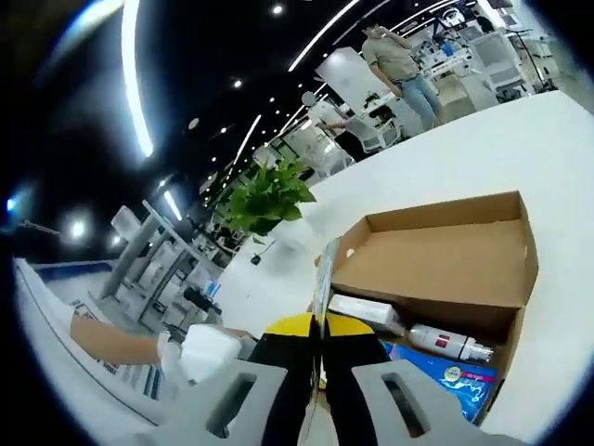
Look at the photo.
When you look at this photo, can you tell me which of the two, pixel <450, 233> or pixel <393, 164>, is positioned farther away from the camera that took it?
pixel <393, 164>

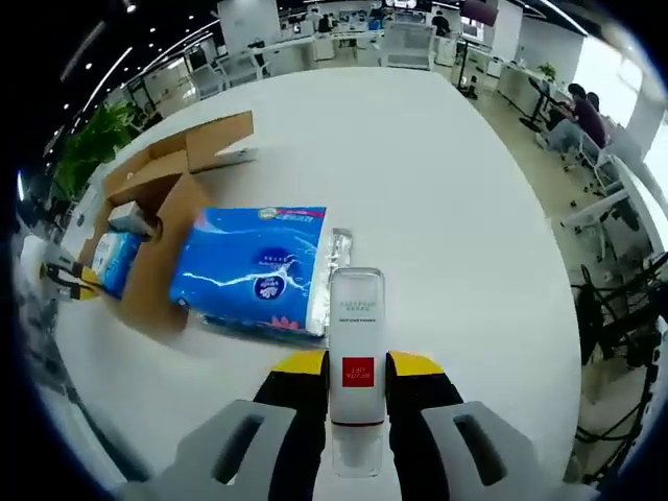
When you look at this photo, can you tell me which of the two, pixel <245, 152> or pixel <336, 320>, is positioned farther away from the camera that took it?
pixel <245, 152>

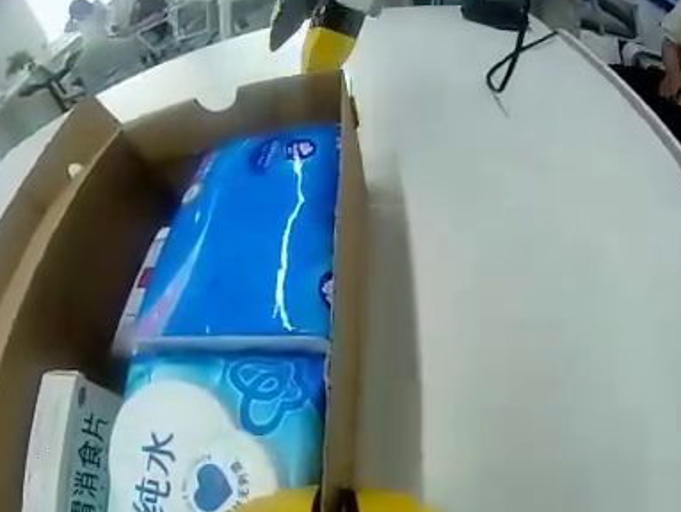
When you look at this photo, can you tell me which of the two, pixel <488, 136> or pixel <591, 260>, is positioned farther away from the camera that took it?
pixel <488, 136>

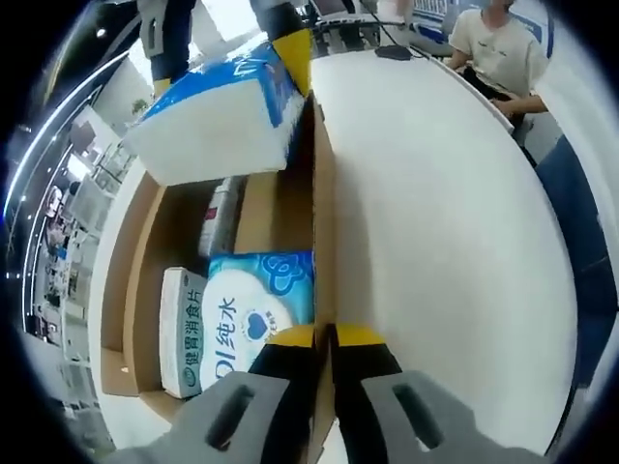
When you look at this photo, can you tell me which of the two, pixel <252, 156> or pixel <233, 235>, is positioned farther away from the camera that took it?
pixel <233, 235>

